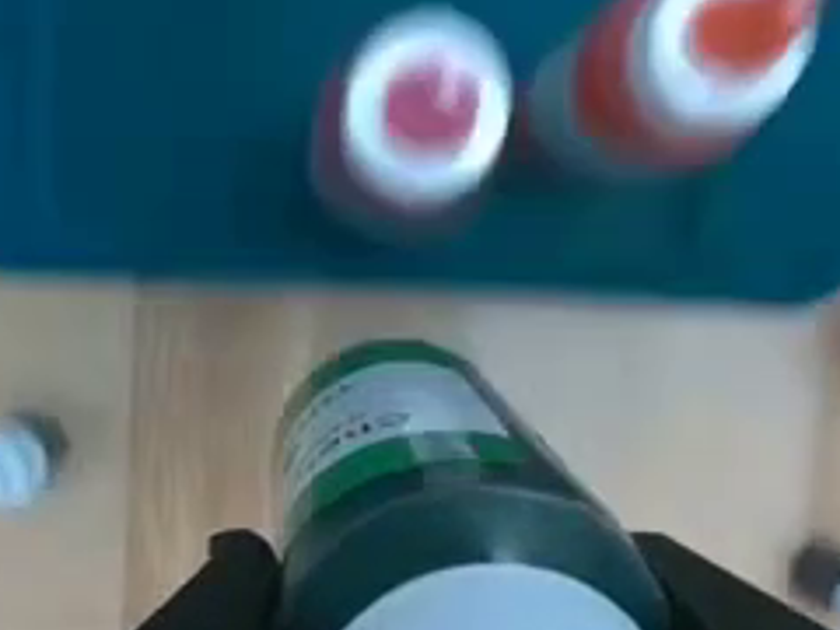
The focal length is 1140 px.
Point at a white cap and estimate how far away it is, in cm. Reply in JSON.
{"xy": [435, 43], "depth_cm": 18.3}
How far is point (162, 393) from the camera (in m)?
0.282
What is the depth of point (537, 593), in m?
0.073
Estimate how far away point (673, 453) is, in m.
0.292
